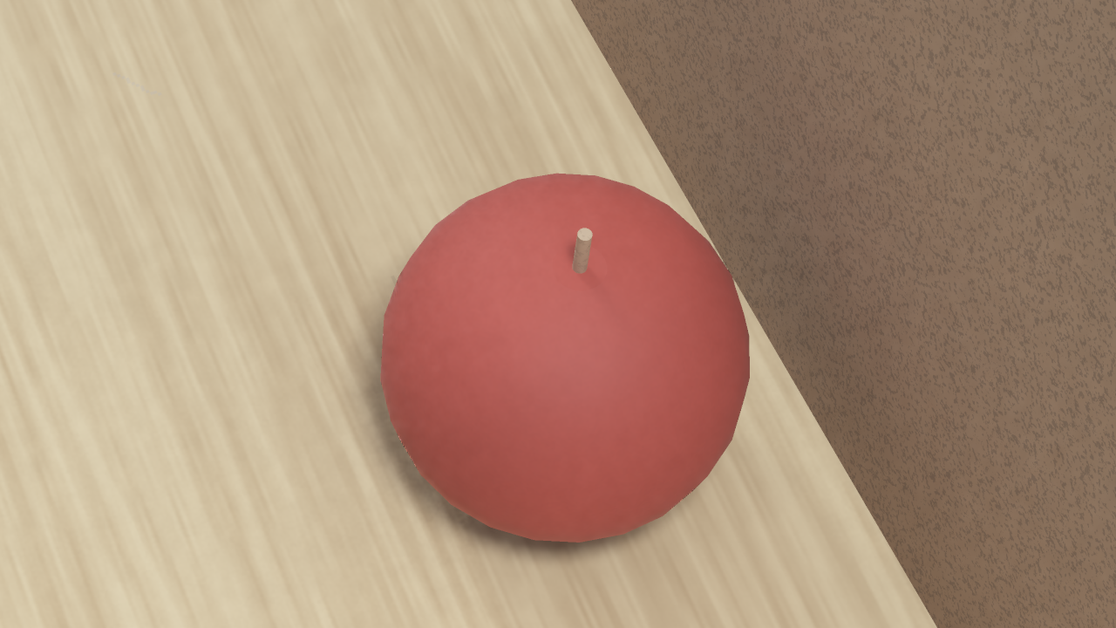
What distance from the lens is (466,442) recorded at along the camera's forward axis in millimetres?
544

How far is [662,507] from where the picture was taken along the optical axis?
0.56 meters

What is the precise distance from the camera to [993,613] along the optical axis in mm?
553

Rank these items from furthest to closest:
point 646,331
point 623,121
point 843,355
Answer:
point 623,121, point 843,355, point 646,331

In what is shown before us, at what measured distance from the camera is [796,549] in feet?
1.92

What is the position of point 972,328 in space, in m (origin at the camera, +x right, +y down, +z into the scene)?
(0.067, 0.002, 0.521)

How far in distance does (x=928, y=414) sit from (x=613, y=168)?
10.2cm

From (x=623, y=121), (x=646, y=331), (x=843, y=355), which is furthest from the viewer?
(x=623, y=121)

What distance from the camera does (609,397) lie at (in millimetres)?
538

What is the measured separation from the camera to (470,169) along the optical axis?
623 mm

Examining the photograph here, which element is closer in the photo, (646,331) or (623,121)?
(646,331)

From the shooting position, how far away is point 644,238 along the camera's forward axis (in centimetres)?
54.9

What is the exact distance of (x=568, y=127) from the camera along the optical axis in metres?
0.63

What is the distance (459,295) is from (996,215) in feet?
0.32

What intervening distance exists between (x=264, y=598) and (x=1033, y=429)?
144mm

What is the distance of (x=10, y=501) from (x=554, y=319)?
109 mm

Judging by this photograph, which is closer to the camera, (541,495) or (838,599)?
(541,495)

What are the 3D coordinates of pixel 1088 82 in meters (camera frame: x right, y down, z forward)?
(0.074, -0.032, 0.456)

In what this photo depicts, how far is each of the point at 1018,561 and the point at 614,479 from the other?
6.8 centimetres

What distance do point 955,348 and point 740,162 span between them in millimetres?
76

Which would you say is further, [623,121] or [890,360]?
[623,121]

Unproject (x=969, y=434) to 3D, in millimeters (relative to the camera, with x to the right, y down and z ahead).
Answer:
(68, 20, 537)

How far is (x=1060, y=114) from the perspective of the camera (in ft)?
1.53
